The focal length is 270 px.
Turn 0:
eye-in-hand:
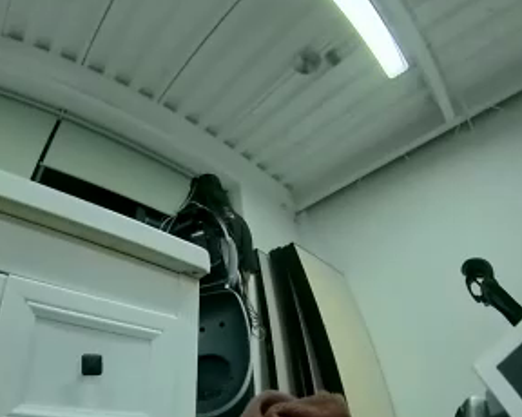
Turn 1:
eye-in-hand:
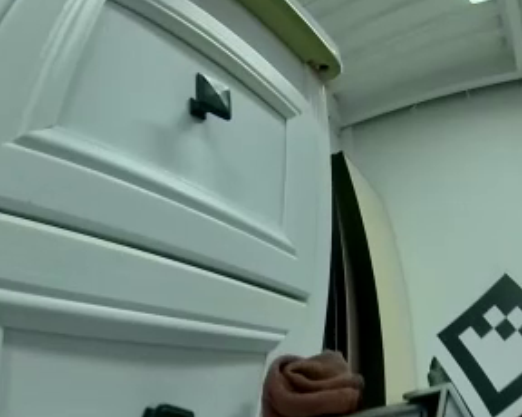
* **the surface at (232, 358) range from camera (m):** 0.18
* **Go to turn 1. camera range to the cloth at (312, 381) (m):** 0.17
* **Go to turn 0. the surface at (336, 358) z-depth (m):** 1.72
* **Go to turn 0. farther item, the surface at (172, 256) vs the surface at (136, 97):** surface at (136, 97)
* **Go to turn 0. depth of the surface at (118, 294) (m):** 0.38
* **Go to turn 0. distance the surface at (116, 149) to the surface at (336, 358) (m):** 2.45
